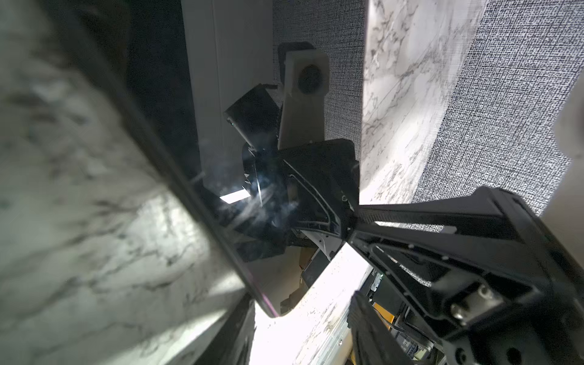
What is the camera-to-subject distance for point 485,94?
1.525ft

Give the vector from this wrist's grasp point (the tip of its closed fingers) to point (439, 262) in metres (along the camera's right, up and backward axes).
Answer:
(0.071, 0.015, -0.009)

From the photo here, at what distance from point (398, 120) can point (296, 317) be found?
179mm

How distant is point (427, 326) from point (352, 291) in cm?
20.5

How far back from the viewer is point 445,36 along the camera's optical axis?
0.215 meters

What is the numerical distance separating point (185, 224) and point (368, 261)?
0.349 feet

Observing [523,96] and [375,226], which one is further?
[523,96]

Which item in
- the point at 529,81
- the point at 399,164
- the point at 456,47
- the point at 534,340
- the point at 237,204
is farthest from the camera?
the point at 529,81

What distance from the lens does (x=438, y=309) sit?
0.383 feet

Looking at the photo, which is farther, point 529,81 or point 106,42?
point 529,81

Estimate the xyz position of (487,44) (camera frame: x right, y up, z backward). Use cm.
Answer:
(40.3, 28.9, -44.0)

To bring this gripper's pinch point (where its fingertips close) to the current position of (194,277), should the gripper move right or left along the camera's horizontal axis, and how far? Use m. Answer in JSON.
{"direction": "left", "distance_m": 0.034}

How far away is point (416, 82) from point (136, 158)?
0.223m

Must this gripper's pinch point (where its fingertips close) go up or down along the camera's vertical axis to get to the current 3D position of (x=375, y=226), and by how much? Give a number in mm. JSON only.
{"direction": "up", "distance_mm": 30}

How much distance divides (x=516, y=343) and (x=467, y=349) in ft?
0.069

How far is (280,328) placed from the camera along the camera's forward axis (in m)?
0.139

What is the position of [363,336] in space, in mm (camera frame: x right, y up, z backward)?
(23, -50, -74)

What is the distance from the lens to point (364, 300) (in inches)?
3.24

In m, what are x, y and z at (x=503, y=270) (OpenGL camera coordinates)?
(0.088, -0.034, -0.088)

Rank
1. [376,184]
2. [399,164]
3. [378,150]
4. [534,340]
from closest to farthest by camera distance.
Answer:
[534,340], [378,150], [376,184], [399,164]

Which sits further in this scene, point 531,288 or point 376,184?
point 376,184

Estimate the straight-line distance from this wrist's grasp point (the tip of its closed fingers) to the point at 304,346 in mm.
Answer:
149

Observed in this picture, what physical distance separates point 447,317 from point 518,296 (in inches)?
1.42

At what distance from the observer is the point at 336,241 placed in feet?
0.402

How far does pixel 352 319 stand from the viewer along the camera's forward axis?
0.284ft

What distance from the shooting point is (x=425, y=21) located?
15.2 centimetres

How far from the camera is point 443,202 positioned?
0.124 metres
